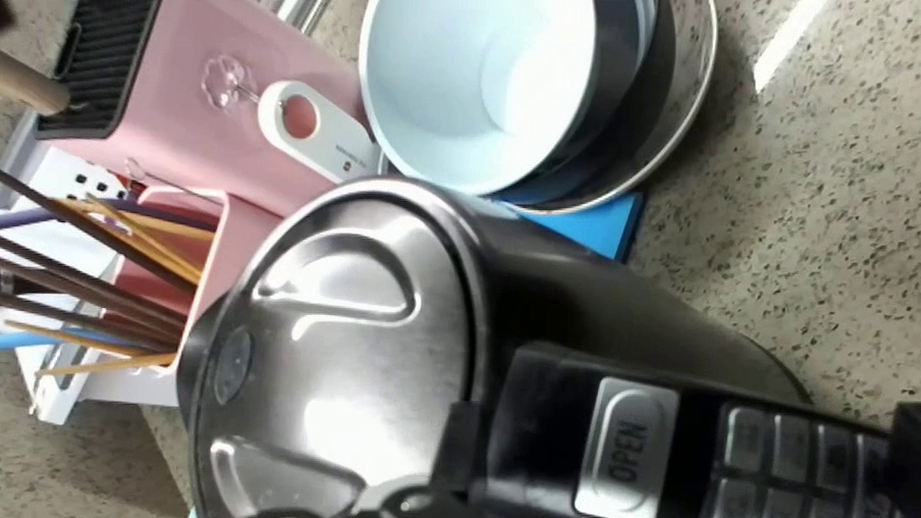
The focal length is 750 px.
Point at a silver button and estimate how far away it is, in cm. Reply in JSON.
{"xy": [634, 414], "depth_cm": 15.7}
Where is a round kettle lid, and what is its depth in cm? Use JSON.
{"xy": [335, 378], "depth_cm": 18.9}
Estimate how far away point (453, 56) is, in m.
0.448
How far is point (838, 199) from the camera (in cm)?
38.0
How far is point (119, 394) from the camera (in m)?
0.586
